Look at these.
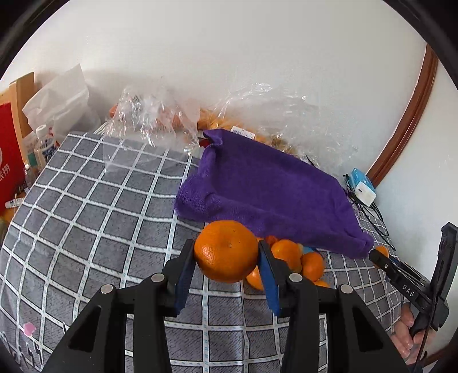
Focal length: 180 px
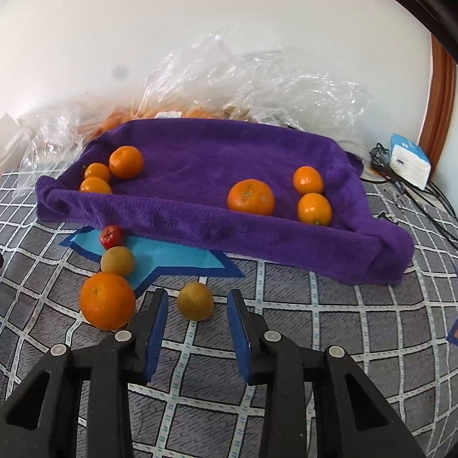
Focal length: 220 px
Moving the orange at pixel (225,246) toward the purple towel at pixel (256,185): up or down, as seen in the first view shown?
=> up
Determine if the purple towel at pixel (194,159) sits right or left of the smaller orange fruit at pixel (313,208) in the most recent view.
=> left
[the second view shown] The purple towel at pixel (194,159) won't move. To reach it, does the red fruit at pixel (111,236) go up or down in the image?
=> up
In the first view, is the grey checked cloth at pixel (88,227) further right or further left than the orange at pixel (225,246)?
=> left
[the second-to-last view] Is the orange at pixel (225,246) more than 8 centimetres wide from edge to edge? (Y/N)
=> N
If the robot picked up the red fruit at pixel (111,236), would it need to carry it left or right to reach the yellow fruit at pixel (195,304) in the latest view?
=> right
